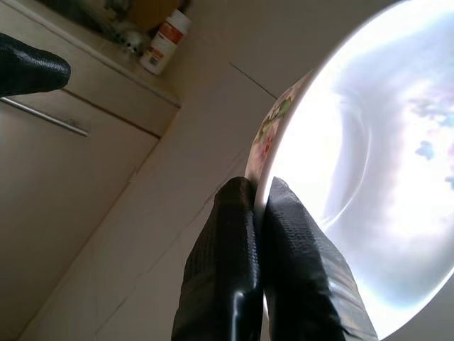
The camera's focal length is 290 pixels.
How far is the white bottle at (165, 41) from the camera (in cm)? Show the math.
Actual size ≈ 5.4 cm
Edges: (156, 35), (175, 48)
Size in pixels = √((175 - 156)² + (48 - 35)²) = 23 px
Distance from the camera = focal length × actual size / size in pixels = 290 × 5.4 / 23 = 68.1 cm
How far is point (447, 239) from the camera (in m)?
0.146
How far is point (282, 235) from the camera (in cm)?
6.3
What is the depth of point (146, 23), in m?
0.856
